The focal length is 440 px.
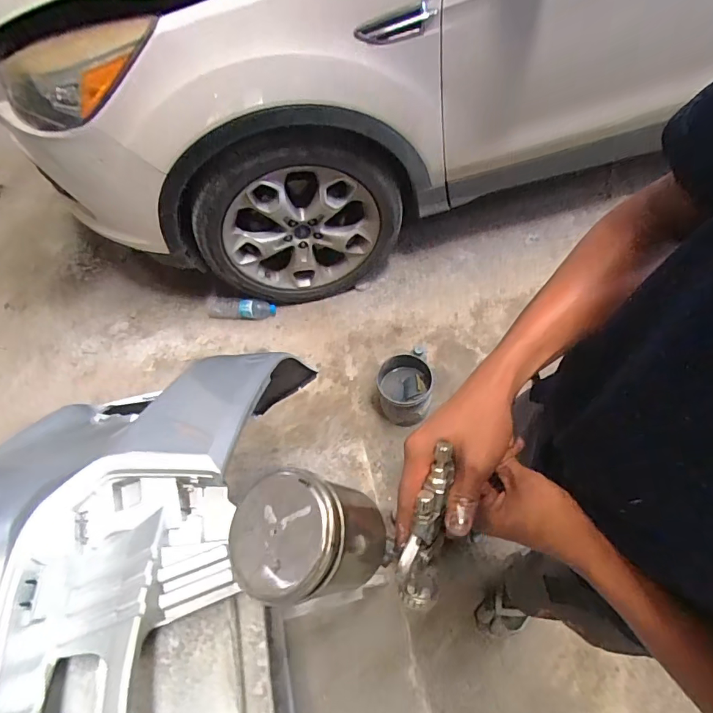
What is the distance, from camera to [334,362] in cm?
162.1

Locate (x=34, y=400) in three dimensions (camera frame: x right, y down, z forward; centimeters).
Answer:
(-128.0, 17.4, 175.7)

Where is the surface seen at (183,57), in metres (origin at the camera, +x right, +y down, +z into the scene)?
(-0.428, -0.737, 1.090)

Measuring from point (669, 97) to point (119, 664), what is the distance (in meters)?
1.873

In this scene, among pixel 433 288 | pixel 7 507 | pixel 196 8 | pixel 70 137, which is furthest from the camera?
pixel 433 288

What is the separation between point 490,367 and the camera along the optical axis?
363mm

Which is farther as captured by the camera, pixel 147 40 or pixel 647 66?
pixel 647 66

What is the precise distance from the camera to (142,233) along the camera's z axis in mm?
1421

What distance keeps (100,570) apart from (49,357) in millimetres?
1693

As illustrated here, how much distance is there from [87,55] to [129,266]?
1.126m

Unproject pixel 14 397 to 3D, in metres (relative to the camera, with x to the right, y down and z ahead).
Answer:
(-1.356, 0.164, 1.751)

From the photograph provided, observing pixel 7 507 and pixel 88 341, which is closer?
pixel 7 507

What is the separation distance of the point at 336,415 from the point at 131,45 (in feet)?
3.731

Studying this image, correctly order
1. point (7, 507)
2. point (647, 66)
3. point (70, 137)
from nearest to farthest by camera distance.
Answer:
point (7, 507) → point (70, 137) → point (647, 66)

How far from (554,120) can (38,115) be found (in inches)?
58.15

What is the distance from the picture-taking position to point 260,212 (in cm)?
139.5

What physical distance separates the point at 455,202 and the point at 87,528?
1454mm

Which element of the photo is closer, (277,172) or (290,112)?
(290,112)

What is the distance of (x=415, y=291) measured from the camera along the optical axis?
1.743 metres

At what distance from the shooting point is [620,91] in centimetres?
133.4

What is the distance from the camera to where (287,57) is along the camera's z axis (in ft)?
3.465

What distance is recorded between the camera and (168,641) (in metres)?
0.413

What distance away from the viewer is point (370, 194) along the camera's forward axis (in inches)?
56.11
